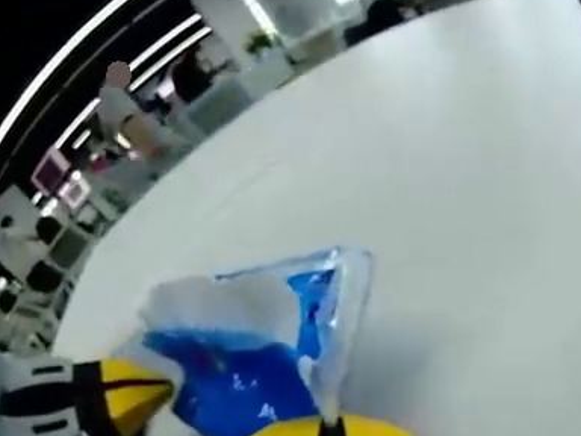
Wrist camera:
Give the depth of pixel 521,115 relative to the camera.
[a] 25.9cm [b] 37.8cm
[a]
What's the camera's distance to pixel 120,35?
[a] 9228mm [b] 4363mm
[b]
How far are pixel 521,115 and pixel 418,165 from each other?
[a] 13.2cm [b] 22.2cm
[a]
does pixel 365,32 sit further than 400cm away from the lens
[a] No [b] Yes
[a]
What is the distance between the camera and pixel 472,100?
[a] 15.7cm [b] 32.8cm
[b]
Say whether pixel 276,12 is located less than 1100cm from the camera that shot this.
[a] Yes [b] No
[a]
